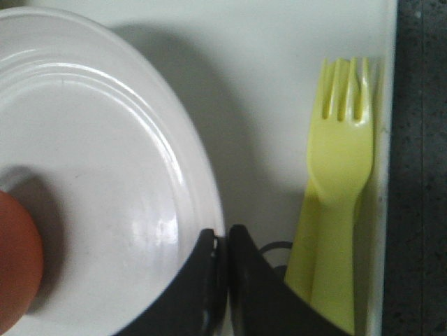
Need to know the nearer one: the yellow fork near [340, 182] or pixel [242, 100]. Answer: yellow fork near [340, 182]
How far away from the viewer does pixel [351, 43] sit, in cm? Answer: 15.1
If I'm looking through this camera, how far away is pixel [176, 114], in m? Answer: 0.151
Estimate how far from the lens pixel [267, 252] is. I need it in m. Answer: 0.152
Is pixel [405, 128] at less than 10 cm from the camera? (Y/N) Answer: N
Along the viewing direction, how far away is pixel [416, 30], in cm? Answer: 14.9
